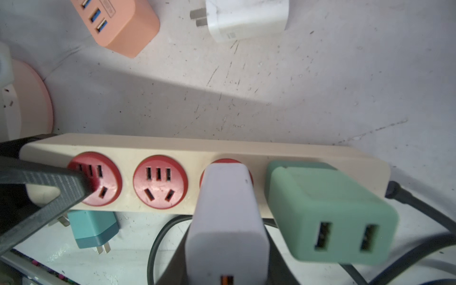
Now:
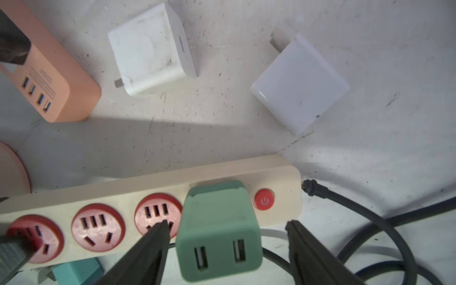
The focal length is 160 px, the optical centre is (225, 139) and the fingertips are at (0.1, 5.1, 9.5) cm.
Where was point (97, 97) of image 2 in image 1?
[154, 32]
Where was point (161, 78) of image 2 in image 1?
[257, 14]
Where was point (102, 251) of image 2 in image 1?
[159, 208]
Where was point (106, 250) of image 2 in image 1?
[163, 208]
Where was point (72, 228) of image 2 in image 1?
[134, 176]
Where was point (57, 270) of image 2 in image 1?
[72, 216]
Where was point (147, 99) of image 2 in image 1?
[215, 45]
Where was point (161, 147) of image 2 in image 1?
[218, 105]
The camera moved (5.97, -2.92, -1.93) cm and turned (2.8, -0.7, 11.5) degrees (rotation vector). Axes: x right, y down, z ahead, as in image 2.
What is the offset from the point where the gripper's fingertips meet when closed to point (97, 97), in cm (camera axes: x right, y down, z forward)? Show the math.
Same point in image 1: (154, 32)
Lens distortion: small
Corrected for the turn = (154, 32) rotated by (-2.8, 0.7, -11.5) degrees = (140, 59)
Parallax in x = 140 - 97 = 43 px
Pixels from centre = 140 - 225 = -85 px
Depth = (focal length × move right - pixels from centre × move ahead) / parallax = (160 × 5.97 - (-85) × (-1.93)) / 43 = (955.2 - 164.05) / 43 = 791.15 / 43 = 18.4 cm
Right of the camera ≈ -14.8 cm
Down from the camera ≈ -4.5 cm
From the fingertips = (right, down, depth) - fingertips = (-14.8, -4.5, 18.4) - (0.1, 5.1, 9.5) = (-14.9, -9.6, 8.9) cm
Would the fingertips close on that exact spot? no
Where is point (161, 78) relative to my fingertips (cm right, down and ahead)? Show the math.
Same point in image 1: (257, 14)
Lens distortion: small
Corrected for the turn = (257, 14) rotated by (-2.8, 0.7, -11.5) degrees = (234, 22)
Parallax in x = 234 - 161 = 73 px
Pixels from centre = 234 - 225 = 9 px
Depth = (focal length × move right - pixels from centre × move ahead) / parallax = (160 × 5.97 - 9 × (-1.93)) / 73 = (955.2 - (-17.37)) / 73 = 972.57 / 73 = 13.3 cm
Right of the camera ≈ -5.3 cm
Down from the camera ≈ -4.8 cm
From the fingertips = (right, down, depth) - fingertips = (-5.3, -4.8, 13.3) - (0.1, 5.1, 9.5) = (-5.4, -9.9, 3.8) cm
Would the fingertips close on that exact spot? no
